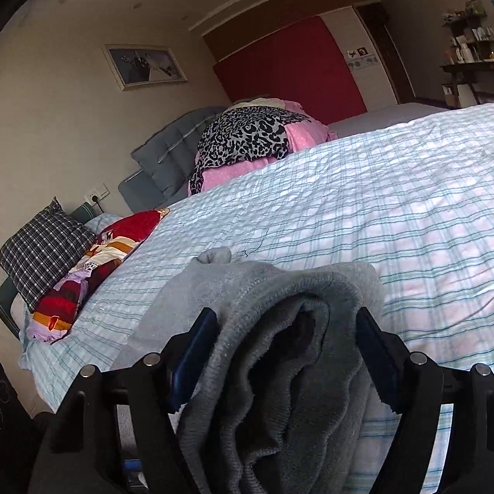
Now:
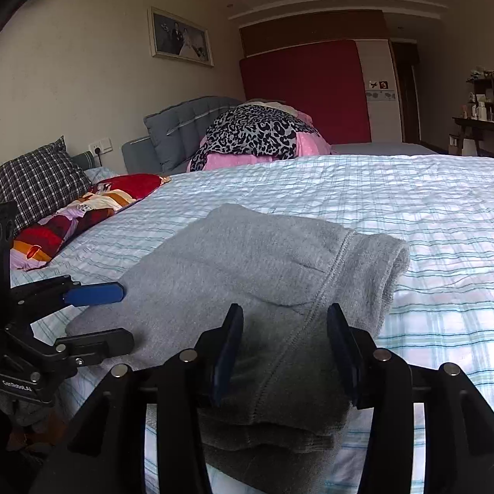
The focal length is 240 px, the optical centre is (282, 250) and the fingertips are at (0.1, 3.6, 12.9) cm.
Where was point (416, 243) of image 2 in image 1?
[431, 250]
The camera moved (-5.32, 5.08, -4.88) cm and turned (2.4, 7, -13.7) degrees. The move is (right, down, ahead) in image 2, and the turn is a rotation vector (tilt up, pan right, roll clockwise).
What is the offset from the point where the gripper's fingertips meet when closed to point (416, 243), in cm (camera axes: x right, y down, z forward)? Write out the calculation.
Same point in image 1: (431, 250)
Lens distortion: too large to triangulate
Estimated depth ≈ 28.1 cm
Right of the camera ≈ 17.6 cm
Down from the camera ≈ -0.9 cm
Offset = (right, down, depth) - fingertips = (17.6, -0.9, 28.1) - (0.1, 3.6, 12.9) = (17.5, -4.5, 15.2) cm
Would the fingertips close on that exact spot? no
